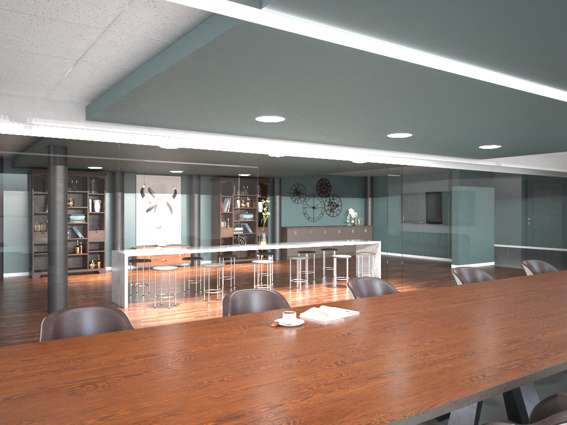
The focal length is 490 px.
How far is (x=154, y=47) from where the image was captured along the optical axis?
2821mm

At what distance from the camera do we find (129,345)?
2007mm

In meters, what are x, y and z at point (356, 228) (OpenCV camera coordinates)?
(2.01, 0.45, 13.56)

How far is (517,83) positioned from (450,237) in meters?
4.65

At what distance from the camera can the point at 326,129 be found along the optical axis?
472 cm

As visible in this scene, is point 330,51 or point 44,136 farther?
point 44,136

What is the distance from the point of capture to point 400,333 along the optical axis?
87.2 inches

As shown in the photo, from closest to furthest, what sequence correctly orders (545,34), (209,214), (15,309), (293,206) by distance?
(545,34) → (15,309) → (209,214) → (293,206)

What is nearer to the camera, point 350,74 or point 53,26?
point 53,26

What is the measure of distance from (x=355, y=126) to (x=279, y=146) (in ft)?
3.87

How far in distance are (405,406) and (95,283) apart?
3655 millimetres

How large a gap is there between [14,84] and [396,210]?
4708 mm

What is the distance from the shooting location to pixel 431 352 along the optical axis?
1916mm

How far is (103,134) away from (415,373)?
3.68m

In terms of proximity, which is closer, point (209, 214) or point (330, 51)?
point (330, 51)

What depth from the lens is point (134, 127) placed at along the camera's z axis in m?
4.52

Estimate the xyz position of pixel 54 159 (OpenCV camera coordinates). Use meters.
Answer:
(-1.97, -0.46, 4.23)

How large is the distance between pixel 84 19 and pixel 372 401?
7.10 feet

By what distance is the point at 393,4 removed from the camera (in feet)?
6.03

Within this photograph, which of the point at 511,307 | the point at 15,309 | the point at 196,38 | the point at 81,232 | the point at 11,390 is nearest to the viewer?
the point at 11,390

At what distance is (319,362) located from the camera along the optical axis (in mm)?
1794

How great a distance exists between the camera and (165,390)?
151 cm

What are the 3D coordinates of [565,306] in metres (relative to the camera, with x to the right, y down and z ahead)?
(1.63, 0.54, 2.85)
